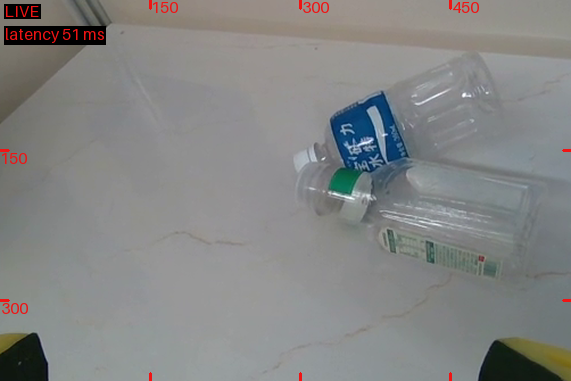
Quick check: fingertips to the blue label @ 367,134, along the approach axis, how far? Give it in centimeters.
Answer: 25.2 cm
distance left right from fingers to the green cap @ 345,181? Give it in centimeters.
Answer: right 6.1 cm
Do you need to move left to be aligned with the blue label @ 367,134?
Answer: nope
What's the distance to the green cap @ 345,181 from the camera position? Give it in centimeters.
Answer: 32.2 cm
